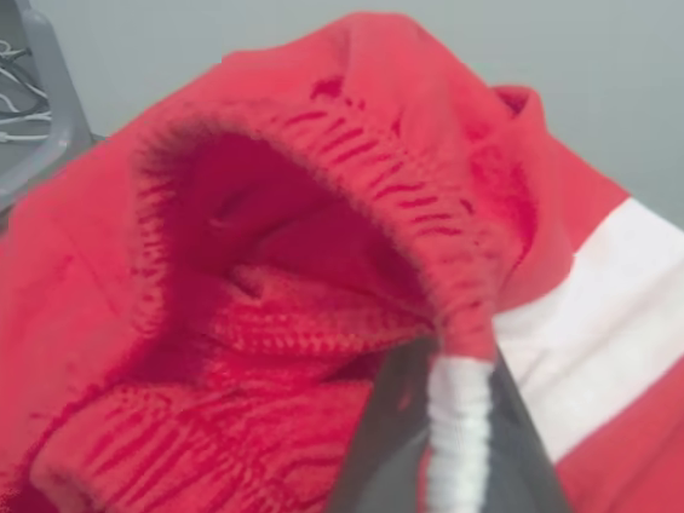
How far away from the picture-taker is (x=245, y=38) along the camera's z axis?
2.226ft

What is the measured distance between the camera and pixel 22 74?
119.4 centimetres

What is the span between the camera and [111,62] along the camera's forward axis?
807 mm

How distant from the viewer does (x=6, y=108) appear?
1116 mm

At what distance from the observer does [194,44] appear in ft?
2.359

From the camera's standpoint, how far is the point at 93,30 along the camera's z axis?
0.786 meters

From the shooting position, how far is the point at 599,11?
0.473m

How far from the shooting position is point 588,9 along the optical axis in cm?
47.6
